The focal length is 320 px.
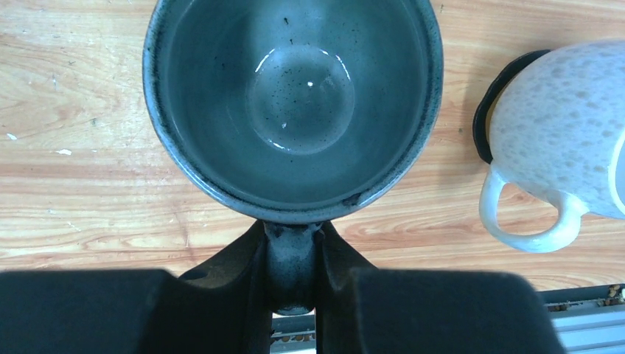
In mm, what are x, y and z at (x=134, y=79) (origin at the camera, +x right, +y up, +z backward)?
(-99, 54, -177)

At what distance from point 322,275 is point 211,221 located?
0.513 feet

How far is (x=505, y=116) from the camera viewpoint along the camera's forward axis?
188mm

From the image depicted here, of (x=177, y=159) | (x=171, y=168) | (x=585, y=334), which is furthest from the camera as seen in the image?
(x=585, y=334)

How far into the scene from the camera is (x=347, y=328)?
3.9 centimetres

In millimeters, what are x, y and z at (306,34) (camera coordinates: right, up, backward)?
(-1, 51, -114)

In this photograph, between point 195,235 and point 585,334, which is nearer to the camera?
point 195,235

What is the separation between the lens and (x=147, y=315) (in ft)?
0.106

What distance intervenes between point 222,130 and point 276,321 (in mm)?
204

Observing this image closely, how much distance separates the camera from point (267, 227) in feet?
0.352

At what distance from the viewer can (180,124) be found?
0.090 m

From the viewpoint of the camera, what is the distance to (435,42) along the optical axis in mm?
86

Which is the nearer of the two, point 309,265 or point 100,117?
point 309,265

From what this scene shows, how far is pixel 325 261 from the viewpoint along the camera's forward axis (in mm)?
87

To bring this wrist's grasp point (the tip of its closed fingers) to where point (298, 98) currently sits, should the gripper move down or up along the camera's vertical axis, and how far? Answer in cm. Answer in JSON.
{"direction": "up", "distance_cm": 4.9}

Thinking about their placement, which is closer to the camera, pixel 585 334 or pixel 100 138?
pixel 100 138

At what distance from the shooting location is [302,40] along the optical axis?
4.53 inches

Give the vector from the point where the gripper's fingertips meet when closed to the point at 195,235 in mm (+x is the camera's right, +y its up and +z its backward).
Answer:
(-72, -22, -66)

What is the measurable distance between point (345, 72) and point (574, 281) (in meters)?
0.331

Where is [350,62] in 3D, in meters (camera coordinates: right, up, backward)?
(0.015, 0.041, -0.115)

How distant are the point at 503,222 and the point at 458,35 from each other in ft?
0.506

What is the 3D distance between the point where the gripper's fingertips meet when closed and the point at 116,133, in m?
0.122

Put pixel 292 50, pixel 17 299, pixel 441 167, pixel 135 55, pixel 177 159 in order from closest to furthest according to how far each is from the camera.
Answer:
pixel 17 299 → pixel 177 159 → pixel 292 50 → pixel 135 55 → pixel 441 167

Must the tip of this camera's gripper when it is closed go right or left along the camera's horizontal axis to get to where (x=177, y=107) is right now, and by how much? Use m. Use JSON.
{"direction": "left", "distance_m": 0.032}

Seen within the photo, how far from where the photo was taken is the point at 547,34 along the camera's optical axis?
8.31 inches

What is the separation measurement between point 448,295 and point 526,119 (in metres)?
0.182

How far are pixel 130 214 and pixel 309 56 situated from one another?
15.9cm
